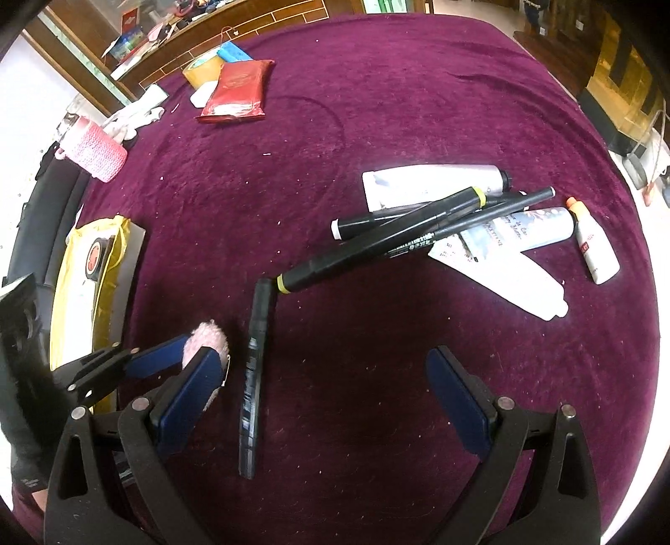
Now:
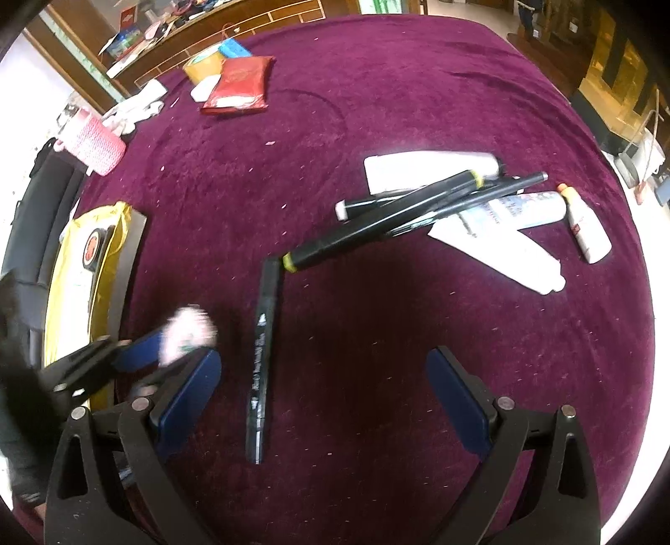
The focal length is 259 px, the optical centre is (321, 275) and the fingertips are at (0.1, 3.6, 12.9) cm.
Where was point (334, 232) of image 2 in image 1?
[329, 254]
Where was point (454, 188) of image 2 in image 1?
[456, 207]
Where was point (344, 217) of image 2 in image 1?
[340, 237]
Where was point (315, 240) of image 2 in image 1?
[308, 260]
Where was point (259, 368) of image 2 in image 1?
[250, 391]
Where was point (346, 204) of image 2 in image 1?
[342, 223]
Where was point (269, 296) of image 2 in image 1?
[260, 319]
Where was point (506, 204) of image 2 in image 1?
[510, 223]
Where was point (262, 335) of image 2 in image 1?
[253, 358]
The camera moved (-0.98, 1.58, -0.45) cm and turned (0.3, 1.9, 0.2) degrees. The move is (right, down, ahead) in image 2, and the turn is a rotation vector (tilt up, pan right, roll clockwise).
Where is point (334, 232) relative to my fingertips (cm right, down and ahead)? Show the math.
Match in image 1: (329, 254)
Lens distortion: small
Without the rotation = (329, 254) rotated by (-0.3, -1.9, -0.2) degrees = (320, 255)
Shift in y = 255 - 232 = 23 px
Pixels from centre = 255 - 275 = -20 px
Depth = (focal length * move down - pixels from centre * move ahead) / shift = (259 * 1.58 - (-20) * (-0.45)) / 23 = (409.22 - 9) / 23 = 400.22 / 23 = 17.4 cm
Right of the camera = (x - centre x) * depth / focal length = (334 - 321) * 17.4 / 259 = 0.9 cm
Down from the camera = (y - centre y) * depth / focal length = (232 - 275) * 17.4 / 259 = -2.9 cm
Offset = (right, down, depth) - fingertips = (0.9, -2.9, 17.4) - (0.1, 3.6, 12.9) = (0.8, -6.5, 4.5) cm
Would closing now pinch that exact spot? no
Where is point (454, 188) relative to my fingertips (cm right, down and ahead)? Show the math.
Match in image 1: (456, 207)
Lens distortion: too large to triangulate
Depth by eye ≈ 14.3 cm
Right of the camera ≈ 8.5 cm
Down from the camera ≈ -5.6 cm
Offset = (right, down, depth) - fingertips = (8.5, -5.6, 14.3) - (0.1, 3.6, 12.9) = (8.4, -9.2, 1.4) cm
Would closing now pinch that exact spot? no
